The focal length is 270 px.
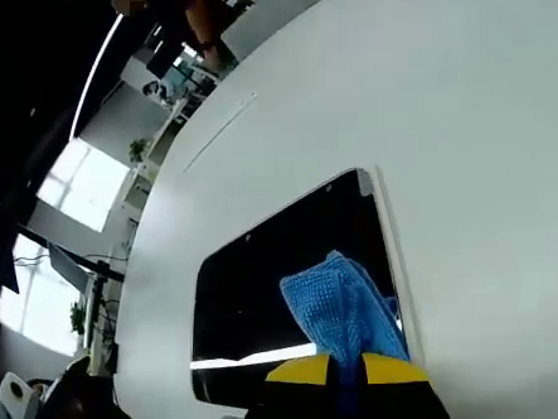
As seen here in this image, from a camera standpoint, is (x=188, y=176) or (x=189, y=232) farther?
(x=188, y=176)

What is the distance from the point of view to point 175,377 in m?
0.254

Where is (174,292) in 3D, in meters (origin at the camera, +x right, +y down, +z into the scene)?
(-0.150, 0.109, 0.338)

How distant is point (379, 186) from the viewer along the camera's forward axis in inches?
6.36

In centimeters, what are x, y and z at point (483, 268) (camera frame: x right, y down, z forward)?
(9.1, 2.5, 9.2)

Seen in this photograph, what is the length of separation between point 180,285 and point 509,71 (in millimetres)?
415

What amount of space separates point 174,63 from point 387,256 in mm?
4399

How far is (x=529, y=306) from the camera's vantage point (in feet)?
0.221

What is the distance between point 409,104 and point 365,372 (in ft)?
0.608

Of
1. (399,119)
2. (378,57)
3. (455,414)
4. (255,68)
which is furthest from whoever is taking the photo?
(255,68)

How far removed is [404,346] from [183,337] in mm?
257

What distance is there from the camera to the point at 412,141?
0.517ft

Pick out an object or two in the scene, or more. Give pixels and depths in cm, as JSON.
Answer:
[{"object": "cleaning cloth", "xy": [340, 314], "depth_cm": 10.7}]

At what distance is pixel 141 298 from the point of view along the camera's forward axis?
47.8 cm

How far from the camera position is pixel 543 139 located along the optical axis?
0.086 metres

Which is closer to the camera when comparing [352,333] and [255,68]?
[352,333]

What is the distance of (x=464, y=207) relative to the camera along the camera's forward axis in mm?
112

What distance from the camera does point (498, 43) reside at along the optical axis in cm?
13.4
